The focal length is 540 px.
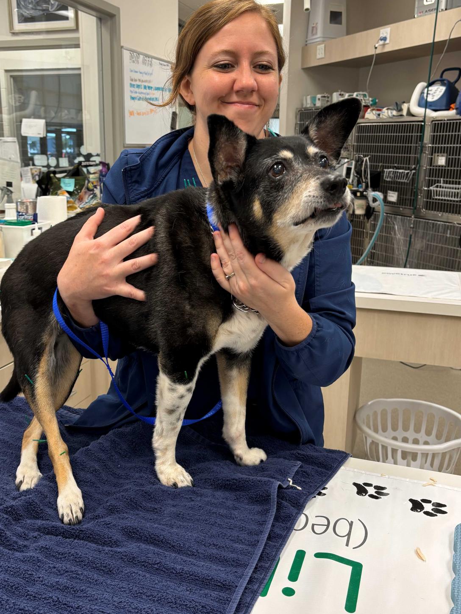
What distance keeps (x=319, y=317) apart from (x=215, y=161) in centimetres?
44

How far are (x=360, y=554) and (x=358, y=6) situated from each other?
7.56 metres

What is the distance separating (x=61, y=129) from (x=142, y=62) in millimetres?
1129

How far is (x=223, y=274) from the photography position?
1.12 m

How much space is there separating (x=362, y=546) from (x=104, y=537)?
45 centimetres

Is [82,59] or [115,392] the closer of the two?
[115,392]

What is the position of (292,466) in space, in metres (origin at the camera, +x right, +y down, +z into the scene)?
(0.13, 0.35, 1.17)

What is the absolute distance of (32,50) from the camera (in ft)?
11.7

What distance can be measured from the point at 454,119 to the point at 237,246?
4115mm

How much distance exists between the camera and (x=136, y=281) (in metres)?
1.19

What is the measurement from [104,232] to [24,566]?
0.70 metres

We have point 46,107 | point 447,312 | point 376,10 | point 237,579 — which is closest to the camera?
point 237,579

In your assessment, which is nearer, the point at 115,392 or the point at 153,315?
the point at 153,315

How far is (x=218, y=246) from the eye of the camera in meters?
1.13

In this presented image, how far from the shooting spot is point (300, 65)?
6.51 meters

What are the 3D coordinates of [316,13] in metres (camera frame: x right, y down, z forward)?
(0.98, -3.37, 6.24)

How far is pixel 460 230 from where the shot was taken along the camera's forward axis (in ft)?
14.9

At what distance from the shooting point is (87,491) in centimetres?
109

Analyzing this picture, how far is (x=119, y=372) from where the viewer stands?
1.62 meters

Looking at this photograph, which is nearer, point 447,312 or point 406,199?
point 447,312

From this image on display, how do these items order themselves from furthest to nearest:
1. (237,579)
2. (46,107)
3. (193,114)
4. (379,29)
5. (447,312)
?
(379,29)
(46,107)
(447,312)
(193,114)
(237,579)

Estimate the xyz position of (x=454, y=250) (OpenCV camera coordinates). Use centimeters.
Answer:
(188, -47, 461)

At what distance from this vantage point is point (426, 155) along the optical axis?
475 centimetres
